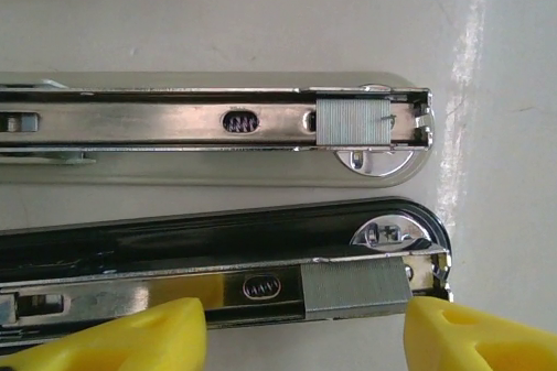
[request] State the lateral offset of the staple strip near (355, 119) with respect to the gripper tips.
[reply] 1.3 centimeters right
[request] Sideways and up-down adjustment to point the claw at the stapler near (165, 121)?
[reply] 3.5 centimeters left, 3.4 centimeters up
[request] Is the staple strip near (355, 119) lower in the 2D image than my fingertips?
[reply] no
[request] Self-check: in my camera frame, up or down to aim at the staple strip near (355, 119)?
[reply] up
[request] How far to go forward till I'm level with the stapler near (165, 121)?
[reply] about 3.2 centimeters
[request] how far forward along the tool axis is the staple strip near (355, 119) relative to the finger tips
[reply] about 3.5 centimeters
